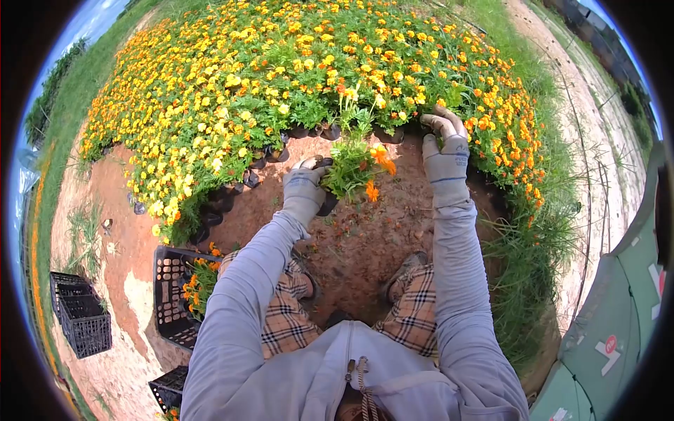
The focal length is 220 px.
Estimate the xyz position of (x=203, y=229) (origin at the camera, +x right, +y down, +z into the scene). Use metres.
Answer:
(-0.599, 0.056, 0.803)

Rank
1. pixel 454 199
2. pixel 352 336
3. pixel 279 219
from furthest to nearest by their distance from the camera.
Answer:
pixel 279 219 → pixel 352 336 → pixel 454 199

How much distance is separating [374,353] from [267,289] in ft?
0.640

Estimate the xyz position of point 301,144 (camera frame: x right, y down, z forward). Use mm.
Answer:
(-173, -317, 904)

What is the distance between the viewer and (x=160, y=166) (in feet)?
2.088

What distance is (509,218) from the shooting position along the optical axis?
780 millimetres

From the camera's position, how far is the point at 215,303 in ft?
0.861

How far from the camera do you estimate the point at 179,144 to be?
2.243ft

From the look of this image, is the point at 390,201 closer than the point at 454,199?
No

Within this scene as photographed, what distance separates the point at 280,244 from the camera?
1.160ft

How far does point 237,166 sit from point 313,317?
0.656 m

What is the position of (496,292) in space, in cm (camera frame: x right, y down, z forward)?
(74.5, 36.7, 79.5)

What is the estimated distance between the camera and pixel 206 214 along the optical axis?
81.1 cm

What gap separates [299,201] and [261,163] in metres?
0.594

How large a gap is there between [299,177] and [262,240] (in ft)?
0.454

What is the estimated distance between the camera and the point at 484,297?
0.912ft

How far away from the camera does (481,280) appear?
0.282m

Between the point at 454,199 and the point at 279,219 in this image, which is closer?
the point at 454,199

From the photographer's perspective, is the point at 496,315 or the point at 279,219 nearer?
the point at 279,219

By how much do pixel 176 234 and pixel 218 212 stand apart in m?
0.231

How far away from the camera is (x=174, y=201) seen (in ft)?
1.970

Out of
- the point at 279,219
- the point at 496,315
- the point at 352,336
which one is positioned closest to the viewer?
the point at 352,336

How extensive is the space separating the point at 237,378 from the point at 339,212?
0.727m
